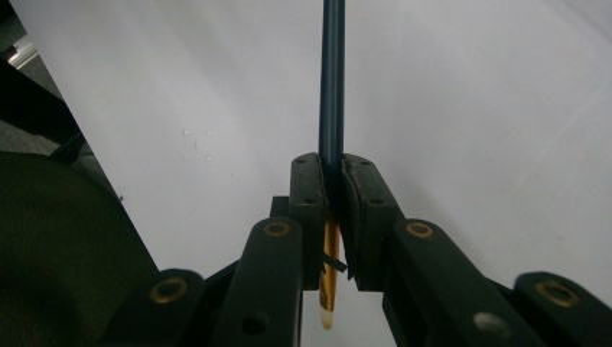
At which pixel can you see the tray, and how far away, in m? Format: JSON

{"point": null, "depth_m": null}

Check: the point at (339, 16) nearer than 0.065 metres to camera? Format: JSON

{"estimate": false}

